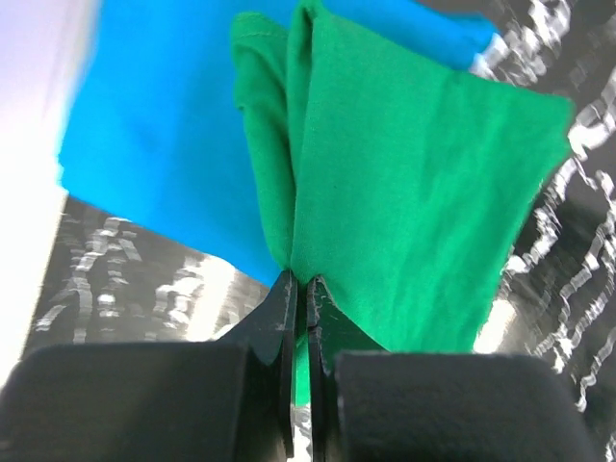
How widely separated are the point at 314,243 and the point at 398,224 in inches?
3.14

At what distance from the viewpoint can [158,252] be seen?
0.280 m

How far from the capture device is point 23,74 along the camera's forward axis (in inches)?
9.54

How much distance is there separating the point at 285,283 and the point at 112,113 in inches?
7.60

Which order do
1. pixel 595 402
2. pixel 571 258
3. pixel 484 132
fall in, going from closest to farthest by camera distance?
pixel 595 402, pixel 484 132, pixel 571 258

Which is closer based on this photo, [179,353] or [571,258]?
[179,353]

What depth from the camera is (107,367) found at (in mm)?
33

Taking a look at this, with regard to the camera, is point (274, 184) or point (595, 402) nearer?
point (595, 402)

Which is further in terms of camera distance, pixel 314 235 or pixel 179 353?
pixel 314 235

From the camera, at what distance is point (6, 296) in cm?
28.9

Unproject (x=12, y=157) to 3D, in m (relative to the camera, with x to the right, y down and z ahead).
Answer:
(-0.207, -0.054, 0.259)

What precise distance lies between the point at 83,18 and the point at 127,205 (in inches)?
5.03

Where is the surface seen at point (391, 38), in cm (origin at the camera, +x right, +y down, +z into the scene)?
(5.1, -12.3, 23.3)

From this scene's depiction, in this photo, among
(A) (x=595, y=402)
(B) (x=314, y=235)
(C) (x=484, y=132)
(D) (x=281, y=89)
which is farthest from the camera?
(C) (x=484, y=132)

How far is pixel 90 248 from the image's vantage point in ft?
0.920

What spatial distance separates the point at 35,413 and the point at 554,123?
11.73 inches

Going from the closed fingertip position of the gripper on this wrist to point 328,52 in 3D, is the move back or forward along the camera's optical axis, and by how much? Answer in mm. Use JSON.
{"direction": "forward", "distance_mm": 21}

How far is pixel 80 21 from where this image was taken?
250mm

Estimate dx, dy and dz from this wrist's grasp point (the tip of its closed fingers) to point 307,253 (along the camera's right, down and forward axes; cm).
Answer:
(0.1, -1.2, 0.2)

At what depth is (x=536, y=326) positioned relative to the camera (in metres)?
0.289

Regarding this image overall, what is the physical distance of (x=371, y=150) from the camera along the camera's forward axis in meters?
0.189

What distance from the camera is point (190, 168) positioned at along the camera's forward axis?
24.9 cm

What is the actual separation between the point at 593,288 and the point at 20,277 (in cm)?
43.9

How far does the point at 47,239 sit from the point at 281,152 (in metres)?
0.213

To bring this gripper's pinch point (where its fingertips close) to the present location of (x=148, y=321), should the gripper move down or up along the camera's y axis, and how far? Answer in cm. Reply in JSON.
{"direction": "down", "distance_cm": 4.9}

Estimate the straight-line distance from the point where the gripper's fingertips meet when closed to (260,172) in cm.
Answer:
5.9

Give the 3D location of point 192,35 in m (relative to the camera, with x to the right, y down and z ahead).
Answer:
(-0.074, -0.126, 0.235)
